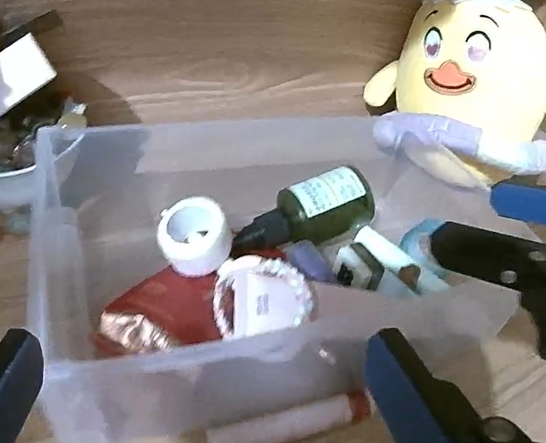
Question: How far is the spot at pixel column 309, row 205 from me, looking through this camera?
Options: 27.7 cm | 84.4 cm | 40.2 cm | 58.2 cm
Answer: 27.7 cm

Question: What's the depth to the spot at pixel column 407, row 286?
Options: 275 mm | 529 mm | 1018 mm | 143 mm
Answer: 275 mm

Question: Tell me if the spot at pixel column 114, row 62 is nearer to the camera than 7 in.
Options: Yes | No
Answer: No

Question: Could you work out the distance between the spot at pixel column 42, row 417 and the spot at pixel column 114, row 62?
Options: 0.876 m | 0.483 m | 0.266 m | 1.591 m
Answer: 0.266 m

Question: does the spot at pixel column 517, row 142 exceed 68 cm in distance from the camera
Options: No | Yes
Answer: No

